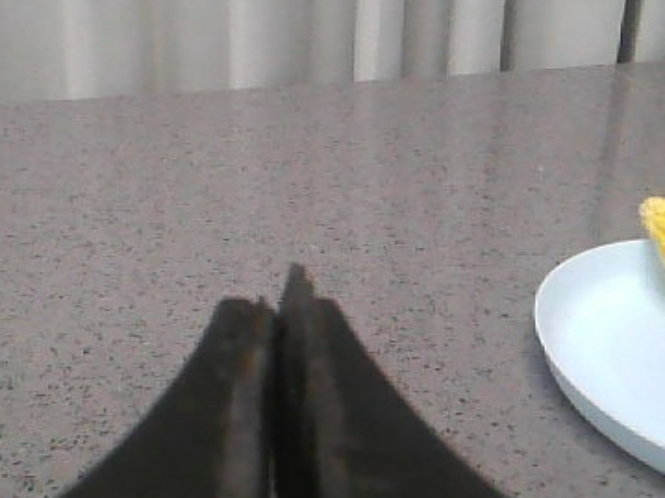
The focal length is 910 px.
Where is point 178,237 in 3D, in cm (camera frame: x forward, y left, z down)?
(51.9, 8.8, -0.6)

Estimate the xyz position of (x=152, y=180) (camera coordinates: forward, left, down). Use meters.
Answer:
(0.586, 0.117, -0.044)

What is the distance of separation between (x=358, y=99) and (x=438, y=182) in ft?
0.55

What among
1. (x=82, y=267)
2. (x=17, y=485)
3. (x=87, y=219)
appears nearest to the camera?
(x=17, y=485)

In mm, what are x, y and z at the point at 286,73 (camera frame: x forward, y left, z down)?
(768, 39, -151)

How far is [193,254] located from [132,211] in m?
0.07

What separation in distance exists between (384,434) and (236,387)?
0.055 ft

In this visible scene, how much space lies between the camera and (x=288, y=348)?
0.369 feet

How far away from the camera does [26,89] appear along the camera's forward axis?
72.5 cm

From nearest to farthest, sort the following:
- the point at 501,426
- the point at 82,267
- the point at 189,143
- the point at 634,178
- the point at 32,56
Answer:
the point at 501,426, the point at 82,267, the point at 634,178, the point at 189,143, the point at 32,56

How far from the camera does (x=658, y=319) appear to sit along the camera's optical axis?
45.1 centimetres

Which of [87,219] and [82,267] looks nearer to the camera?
[82,267]

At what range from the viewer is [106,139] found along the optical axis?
25.49 inches

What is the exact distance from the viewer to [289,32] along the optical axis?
2.466 feet

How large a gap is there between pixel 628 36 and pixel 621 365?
1.665 ft

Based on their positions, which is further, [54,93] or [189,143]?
[54,93]

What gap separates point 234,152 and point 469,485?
0.56 meters

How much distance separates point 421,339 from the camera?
43.6 cm

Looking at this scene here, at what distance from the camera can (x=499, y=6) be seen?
78.4 cm

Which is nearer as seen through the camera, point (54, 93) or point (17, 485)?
point (17, 485)

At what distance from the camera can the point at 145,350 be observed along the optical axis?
16.60 inches

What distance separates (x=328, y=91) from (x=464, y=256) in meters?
0.29

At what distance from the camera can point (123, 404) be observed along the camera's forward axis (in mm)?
388
